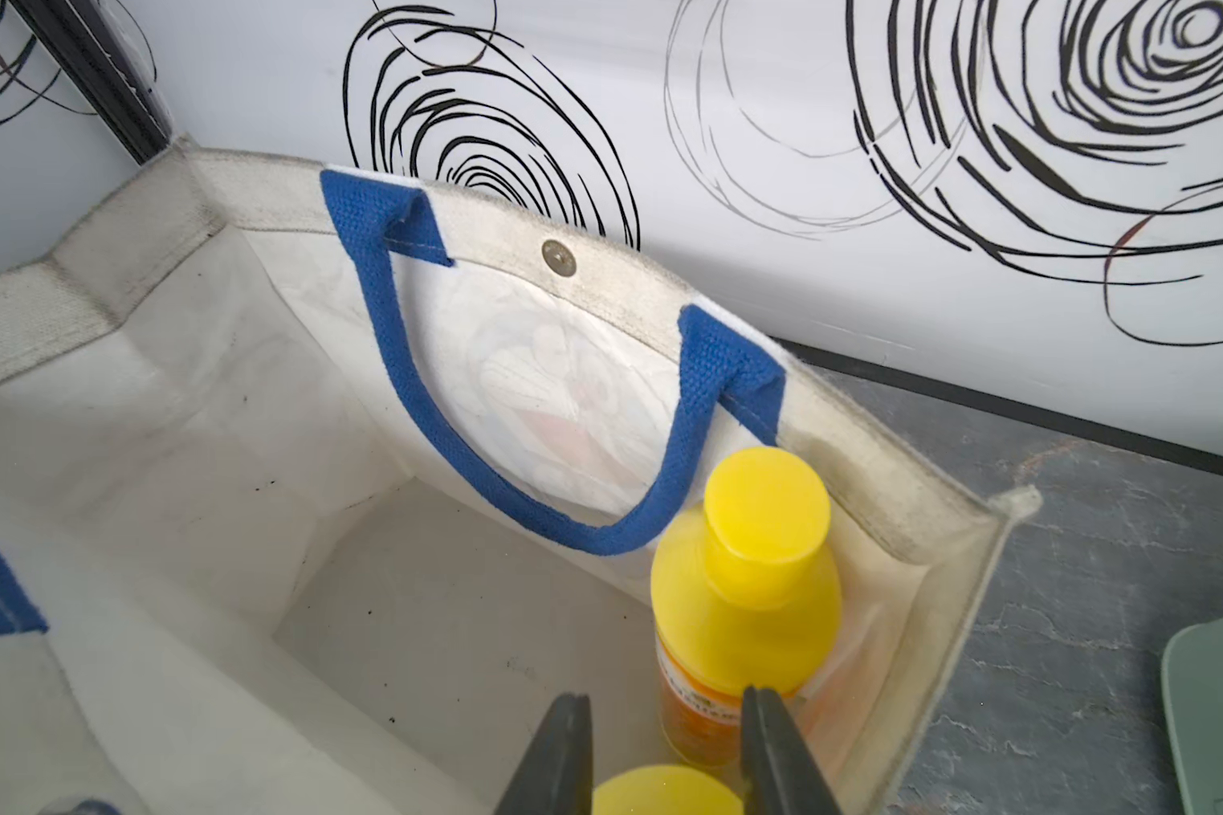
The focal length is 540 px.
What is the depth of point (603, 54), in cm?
39.0
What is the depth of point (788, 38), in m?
0.340
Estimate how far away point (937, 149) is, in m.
0.352
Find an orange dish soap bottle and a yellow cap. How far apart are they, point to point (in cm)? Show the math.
Orange dish soap bottle: pixel (745, 576), depth: about 11.7 cm
Yellow cap: pixel (767, 495), depth: about 11.9 cm
Difference across the image: about 1.7 cm
Depth difference = 11.9 - 11.7 = 0.2 cm
Distance = sqrt(difference across the image^2 + depth difference^2) = sqrt(1.7^2 + 0.2^2) = 1.7 cm
